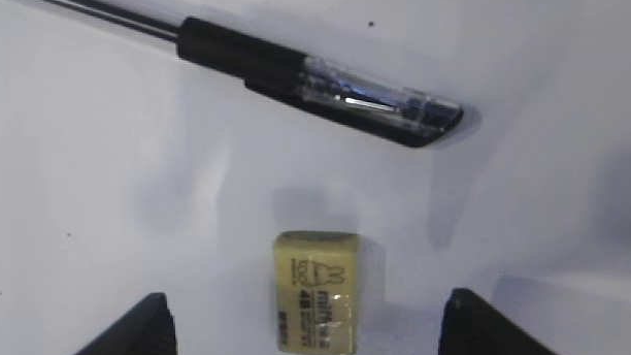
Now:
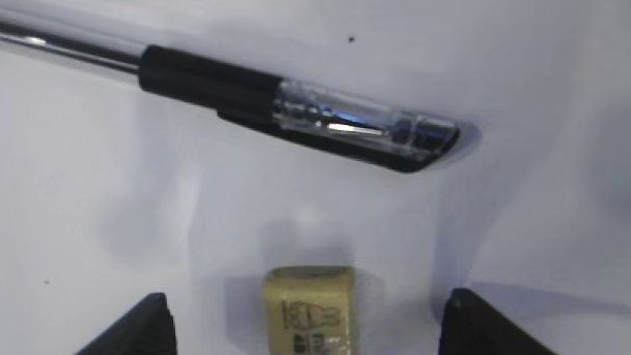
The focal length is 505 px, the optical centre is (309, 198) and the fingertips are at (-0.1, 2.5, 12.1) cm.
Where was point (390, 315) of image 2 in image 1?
[389, 281]
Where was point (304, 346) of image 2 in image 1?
[309, 301]
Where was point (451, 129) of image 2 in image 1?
[455, 110]
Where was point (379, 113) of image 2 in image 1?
[393, 91]
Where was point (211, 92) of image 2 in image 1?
[241, 63]
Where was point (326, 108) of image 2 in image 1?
[345, 84]
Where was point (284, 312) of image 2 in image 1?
[292, 269]
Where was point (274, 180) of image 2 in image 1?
[292, 148]
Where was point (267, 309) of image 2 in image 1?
[277, 265]
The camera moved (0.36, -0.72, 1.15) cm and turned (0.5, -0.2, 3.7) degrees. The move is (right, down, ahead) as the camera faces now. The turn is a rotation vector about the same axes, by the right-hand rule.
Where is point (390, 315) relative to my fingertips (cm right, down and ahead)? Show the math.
In image 1: (389, 281)
Lens distortion: small
Corrected for the turn = (389, 281) rotated by (-0.5, 0.2, -3.7) degrees = (396, 280)
Shift in y = 280 - 315 = -35 px
Pixels from centre = 280 - 198 = 82 px
Depth = (focal length * move down - pixels from centre * move ahead) / shift = (505 * (-0.72) - 82 * 1.15) / (-35) = (-363.6 - 94.3) / (-35) = -457.9 / (-35) = 13.1 cm
Right of the camera = (x - centre x) * depth / focal length = (390 - 309) * 13.1 / 505 = 2.1 cm
Down from the camera = (y - centre y) * depth / focal length = (315 - 198) * 13.1 / 505 = 3.0 cm
From the fingertips = (right, down, depth) - fingertips = (2.1, 3.0, 13.1) - (-0.1, 2.5, 12.1) = (2.2, 0.5, 1.0) cm
Would the fingertips close on that exact spot? maybe
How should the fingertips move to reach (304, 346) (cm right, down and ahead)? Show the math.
In image 1: (309, 301)
Lens distortion: small
Corrected for the turn = (309, 301) rotated by (-0.5, 0.2, -3.7) degrees = (318, 305)
Shift in y = 305 - 346 = -41 px
Pixels from centre = 305 - 198 = 107 px
Depth = (focal length * move down - pixels from centre * move ahead) / shift = (505 * (-0.72) - 107 * 1.15) / (-41) = (-363.6 - 123.05) / (-41) = -486.65 / (-41) = 11.9 cm
Right of the camera = (x - centre x) * depth / focal length = (304 - 309) * 11.9 / 505 = -0.1 cm
Down from the camera = (y - centre y) * depth / focal length = (346 - 198) * 11.9 / 505 = 3.5 cm
From the fingertips = (right, down, depth) - fingertips = (-0.1, 3.5, 11.9) - (-0.1, 2.5, 12.1) = (0.0, 1.0, -0.2) cm
Would the fingertips close on that exact spot? yes
